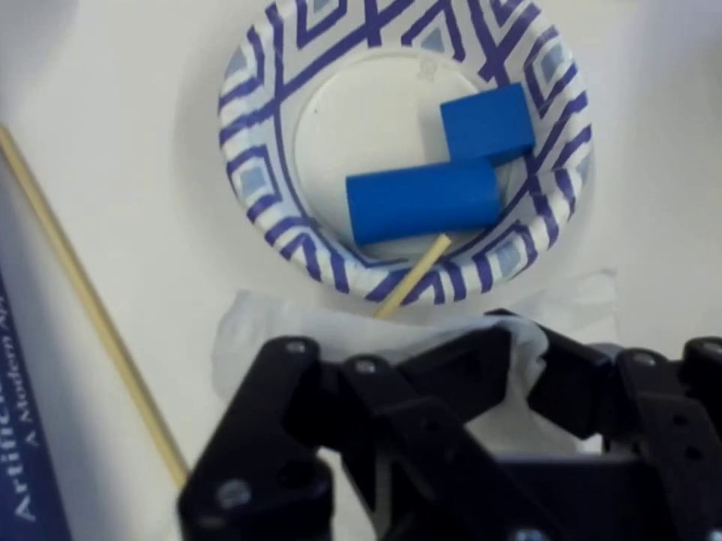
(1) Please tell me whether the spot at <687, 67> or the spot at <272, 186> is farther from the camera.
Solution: The spot at <687, 67>
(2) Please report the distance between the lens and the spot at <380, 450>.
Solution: 10.2 cm
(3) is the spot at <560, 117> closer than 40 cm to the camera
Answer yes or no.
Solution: Yes
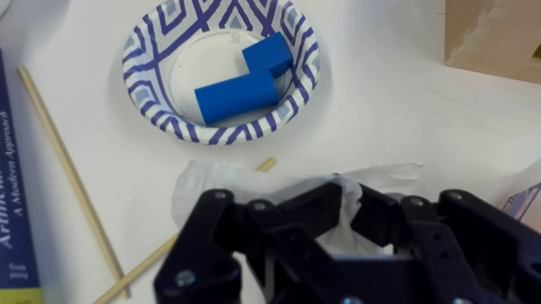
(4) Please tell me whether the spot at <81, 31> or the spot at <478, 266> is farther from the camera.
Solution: The spot at <81, 31>
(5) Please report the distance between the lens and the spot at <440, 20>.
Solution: 30.4 cm
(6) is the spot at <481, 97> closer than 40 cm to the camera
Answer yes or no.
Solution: Yes
